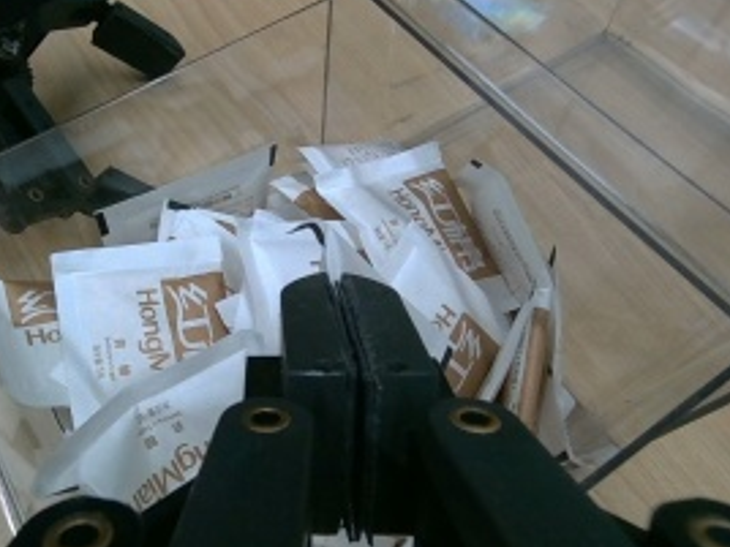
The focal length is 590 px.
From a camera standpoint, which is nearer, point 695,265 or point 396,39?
point 695,265

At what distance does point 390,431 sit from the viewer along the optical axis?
0.08 metres

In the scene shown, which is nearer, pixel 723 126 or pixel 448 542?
pixel 448 542

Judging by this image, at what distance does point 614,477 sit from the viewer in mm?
220

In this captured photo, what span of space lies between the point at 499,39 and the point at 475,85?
2.4cm

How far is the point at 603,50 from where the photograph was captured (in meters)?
0.33

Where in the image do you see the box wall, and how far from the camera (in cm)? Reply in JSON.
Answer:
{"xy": [660, 164], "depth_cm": 15.0}

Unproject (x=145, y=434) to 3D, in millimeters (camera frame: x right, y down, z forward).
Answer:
(-53, 39, 137)

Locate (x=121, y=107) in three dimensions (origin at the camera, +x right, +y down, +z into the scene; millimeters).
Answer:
(-70, -48, 163)

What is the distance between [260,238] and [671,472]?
167 millimetres

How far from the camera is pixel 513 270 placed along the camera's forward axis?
19.4cm

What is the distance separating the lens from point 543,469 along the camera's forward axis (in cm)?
6.5

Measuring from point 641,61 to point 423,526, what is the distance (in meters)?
0.32

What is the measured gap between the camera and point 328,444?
0.263ft

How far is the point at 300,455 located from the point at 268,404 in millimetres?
11

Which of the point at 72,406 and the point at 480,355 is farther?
the point at 480,355

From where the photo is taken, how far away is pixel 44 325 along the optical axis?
163 mm

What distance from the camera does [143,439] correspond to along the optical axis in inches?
5.36
